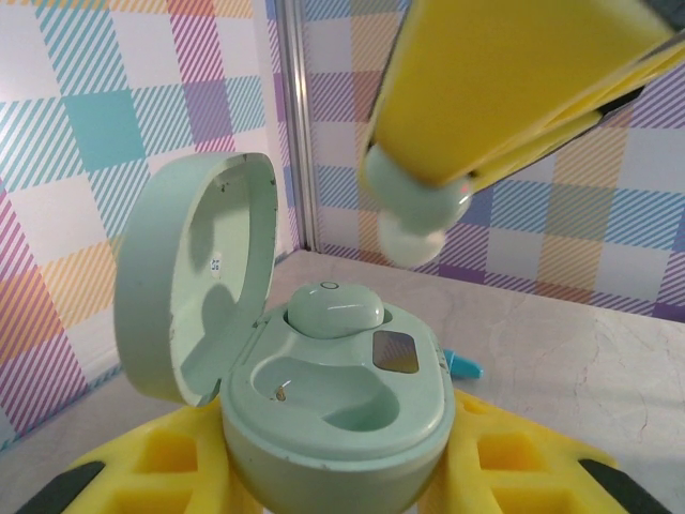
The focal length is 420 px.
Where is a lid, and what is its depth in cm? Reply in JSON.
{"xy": [225, 252], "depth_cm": 8.8}
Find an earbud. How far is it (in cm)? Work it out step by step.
Location: (326, 310)
Edges: (288, 310), (383, 310)
Size in pixels = 383 - 288 = 95 px
True size ~ 2.0 cm
Depth = focal length * true size / size in pixels = 420 * 2.0 / 95 = 8.8 cm
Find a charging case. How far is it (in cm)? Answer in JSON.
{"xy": [371, 452], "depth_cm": 5.5}
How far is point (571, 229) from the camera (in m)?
0.679
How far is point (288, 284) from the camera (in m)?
0.754
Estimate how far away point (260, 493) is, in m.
0.062
